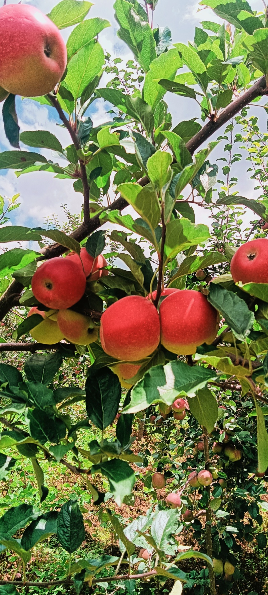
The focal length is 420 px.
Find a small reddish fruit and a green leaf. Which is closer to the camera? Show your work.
Small reddish fruit: pixel (58, 283), depth ≈ 54.0 cm
Green leaf: pixel (168, 384), depth ≈ 39.0 cm
Compare the depths: 39.0 < 54.0
Closer to the camera: green leaf
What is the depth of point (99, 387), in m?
0.518
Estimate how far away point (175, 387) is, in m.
0.389
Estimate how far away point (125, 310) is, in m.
0.472
